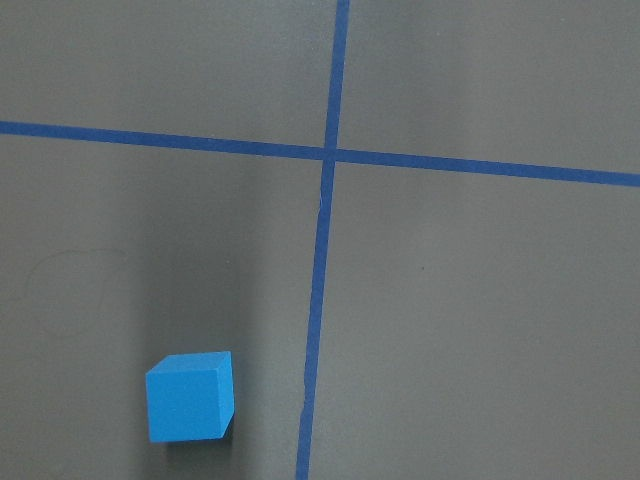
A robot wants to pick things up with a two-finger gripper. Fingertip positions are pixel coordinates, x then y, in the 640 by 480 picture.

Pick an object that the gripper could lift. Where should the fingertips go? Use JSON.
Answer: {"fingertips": [[144, 405], [245, 387]]}

